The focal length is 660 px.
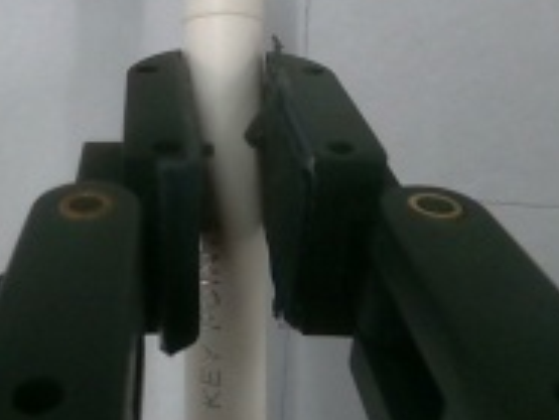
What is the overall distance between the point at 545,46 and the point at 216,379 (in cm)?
9.9

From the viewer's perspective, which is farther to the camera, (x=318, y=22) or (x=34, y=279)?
(x=318, y=22)

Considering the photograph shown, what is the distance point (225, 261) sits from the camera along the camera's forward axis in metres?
0.103

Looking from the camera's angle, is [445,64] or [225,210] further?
[445,64]

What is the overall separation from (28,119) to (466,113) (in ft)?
0.305

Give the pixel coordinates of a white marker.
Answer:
(222, 113)

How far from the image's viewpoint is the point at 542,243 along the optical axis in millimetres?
144

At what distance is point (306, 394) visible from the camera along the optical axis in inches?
5.46

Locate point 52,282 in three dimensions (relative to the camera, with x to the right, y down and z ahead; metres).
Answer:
(-0.023, 0.008, 0.066)

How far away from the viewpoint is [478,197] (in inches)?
5.64

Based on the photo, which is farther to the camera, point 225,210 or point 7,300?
point 225,210

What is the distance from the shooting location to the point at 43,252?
0.229 ft

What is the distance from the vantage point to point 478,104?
0.144 meters

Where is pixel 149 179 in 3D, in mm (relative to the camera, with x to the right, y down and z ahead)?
(-17, -4, 84)

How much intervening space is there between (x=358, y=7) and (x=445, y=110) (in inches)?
1.12

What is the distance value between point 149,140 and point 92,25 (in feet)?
0.207

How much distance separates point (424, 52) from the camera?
0.469ft

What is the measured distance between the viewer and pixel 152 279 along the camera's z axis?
3.46 inches
